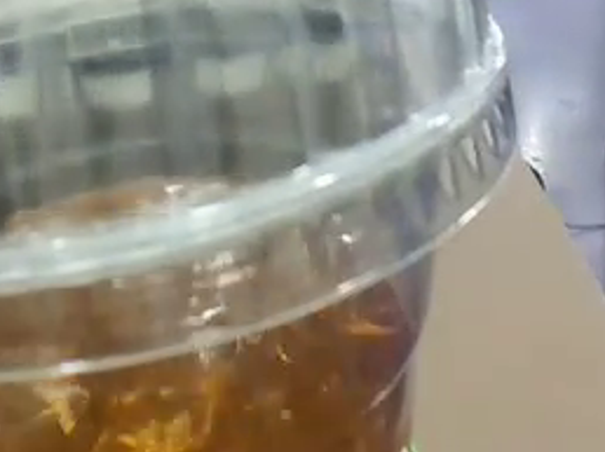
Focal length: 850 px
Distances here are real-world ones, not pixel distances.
Question: Measure how far the point at <521, 5> and the point at <94, 422> are from each other. No need to be exact. Spell it out.
Answer: three hundred seventy-seven centimetres

Question: Checking: how far is the point at <493, 345> from my camera right now? No need to be exact. Spell it out.
Answer: forty-two centimetres

Question: The point at <521, 5> or the point at <94, 422>: which one is farther away from the camera?
Answer: the point at <521, 5>

Question: Need depth of the point at <52, 66> from the camera. No need to be exact. Spell it out.
Answer: seven centimetres

Question: Distance, the point at <212, 33> to the point at <493, 345>? No need to be exact. Spell it out.
Answer: thirty-six centimetres

Question: Could you estimate how much farther the point at <596, 223> is from the camera than the point at <8, 406>? No need to be exact. Spell it out.
Answer: one hundred ninety-nine centimetres

